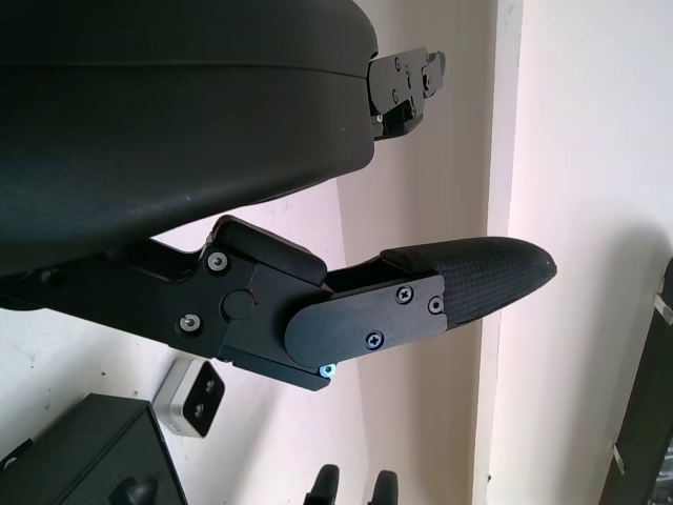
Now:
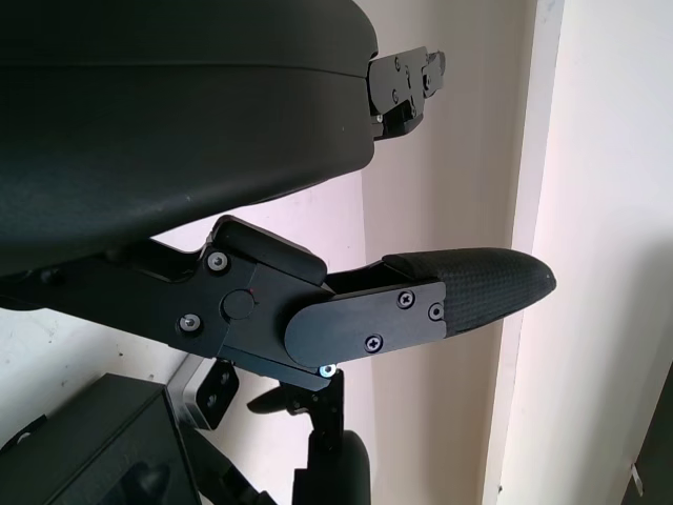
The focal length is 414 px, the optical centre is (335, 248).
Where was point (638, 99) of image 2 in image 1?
[599, 95]
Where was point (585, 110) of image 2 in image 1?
[550, 108]
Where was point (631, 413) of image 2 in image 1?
[610, 396]
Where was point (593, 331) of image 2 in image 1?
[570, 319]
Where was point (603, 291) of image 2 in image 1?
[577, 280]
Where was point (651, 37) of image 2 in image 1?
[606, 36]
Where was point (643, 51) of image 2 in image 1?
[600, 49]
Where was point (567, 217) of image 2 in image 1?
[539, 210]
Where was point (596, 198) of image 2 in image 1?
[565, 191]
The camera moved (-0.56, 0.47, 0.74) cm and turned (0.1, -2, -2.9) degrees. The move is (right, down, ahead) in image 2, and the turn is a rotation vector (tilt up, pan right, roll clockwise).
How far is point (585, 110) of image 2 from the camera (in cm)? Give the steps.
Same point in image 1: (550, 108)
Lens distortion: small
Corrected for the turn = (550, 108) rotated by (-0.1, 2, 2.9) degrees = (576, 118)
Parallax in x = 576 - 585 = -9 px, too small to triangulate
Depth by eye ~ 40.5 cm
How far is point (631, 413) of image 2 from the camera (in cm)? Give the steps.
Same point in image 1: (610, 396)
Lens distortion: small
Corrected for the turn = (610, 396) rotated by (-0.1, 2, 2.9) degrees = (623, 415)
Parallax in x = 623 - 631 = -8 px, too small to triangulate
Depth by eye ~ 54.0 cm
